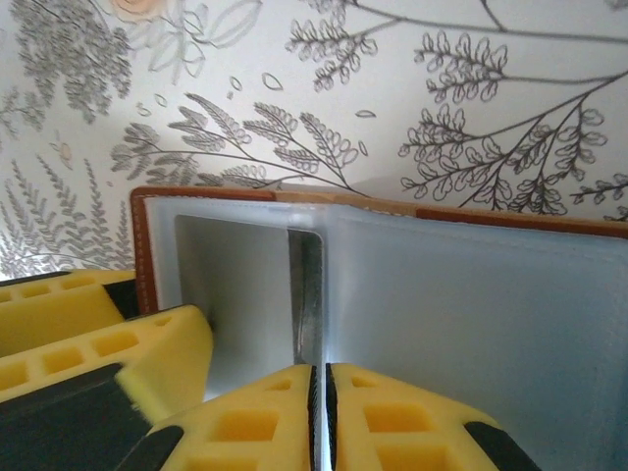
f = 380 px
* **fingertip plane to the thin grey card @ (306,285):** 15 mm
